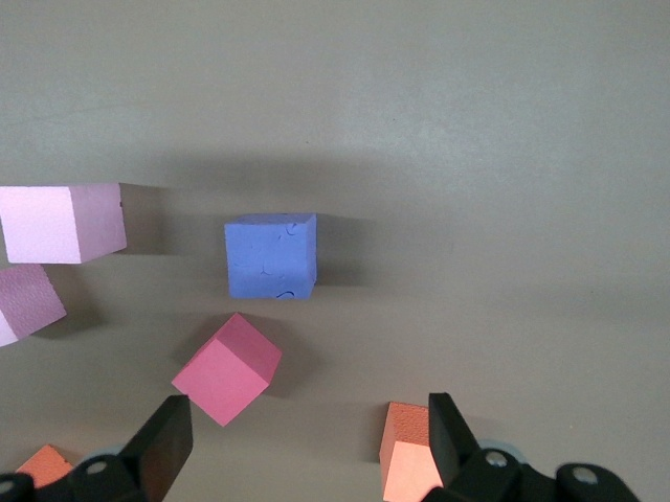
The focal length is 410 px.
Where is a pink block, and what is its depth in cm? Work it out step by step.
Location: (233, 366)
Opposite edges: (199, 406), (262, 335)
Apparent size = √((262 − 199)² + (406 − 335)²) = 95 px
Actual size ≈ 8.0 cm
Depth = focal length × actual size ÷ apparent size = 410 × 8.0 ÷ 95 = 34.5 cm
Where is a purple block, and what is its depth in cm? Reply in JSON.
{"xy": [31, 305], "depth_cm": 35.5}
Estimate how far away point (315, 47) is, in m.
0.325
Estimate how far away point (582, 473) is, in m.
0.095
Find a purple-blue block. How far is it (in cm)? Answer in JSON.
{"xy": [270, 248], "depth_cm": 30.5}
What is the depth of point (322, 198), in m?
0.353
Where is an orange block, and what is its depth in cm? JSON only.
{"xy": [410, 476], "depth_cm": 34.4}
